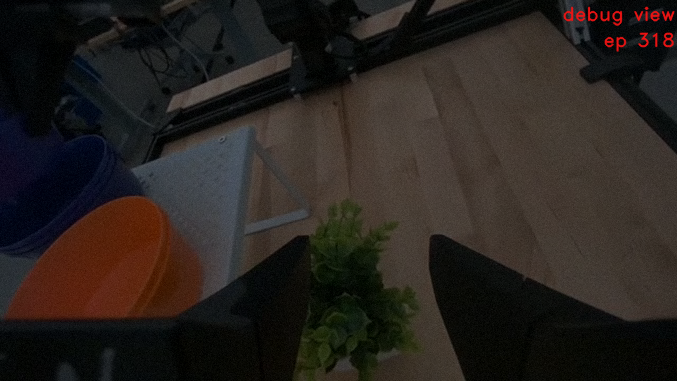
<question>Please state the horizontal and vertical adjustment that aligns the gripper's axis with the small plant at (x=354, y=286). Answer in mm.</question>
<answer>left 2, then down 80</answer>
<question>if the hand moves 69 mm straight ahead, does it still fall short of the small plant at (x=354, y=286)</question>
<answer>yes</answer>
